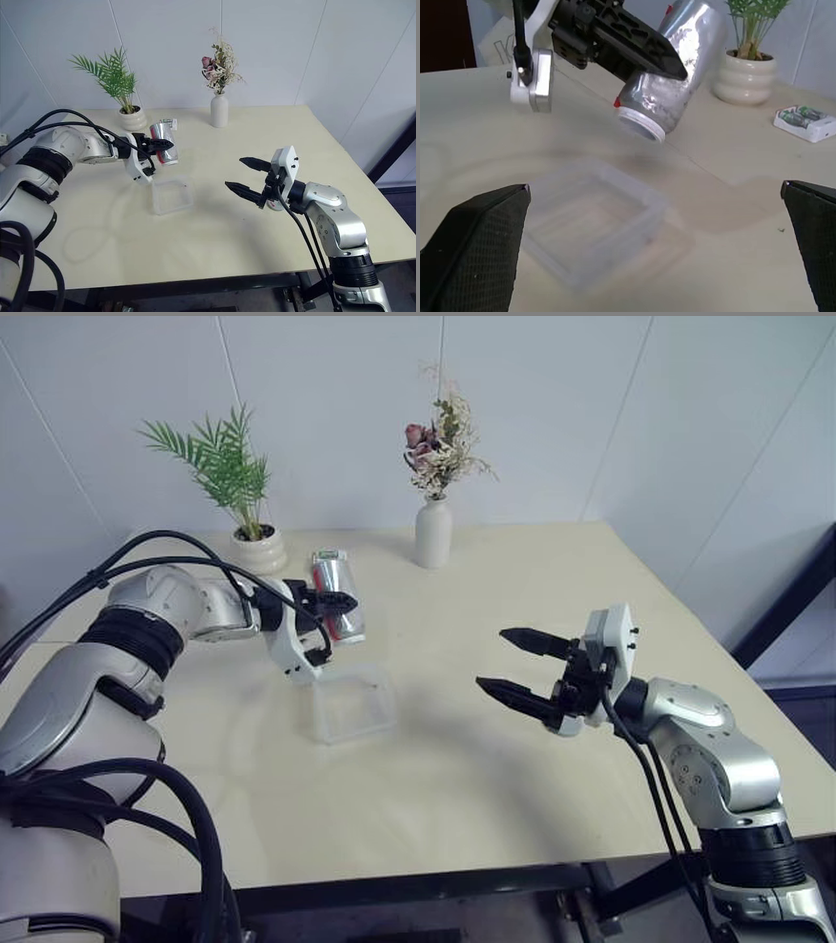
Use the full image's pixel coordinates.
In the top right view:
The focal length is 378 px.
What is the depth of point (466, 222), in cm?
7.2
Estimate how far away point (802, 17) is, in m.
0.696
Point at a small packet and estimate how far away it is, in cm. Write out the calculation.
Pixel: (805, 122)
Edge pixels: (778, 110), (834, 134)
Apparent span = sqrt((834 - 778)**2 + (134 - 110)**2) = 61 px
Physical span ~ 9.1 cm
Distance = focal length * physical span / apparent span = 378 * 9.1 / 61 = 56.4 cm
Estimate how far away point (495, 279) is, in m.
0.078
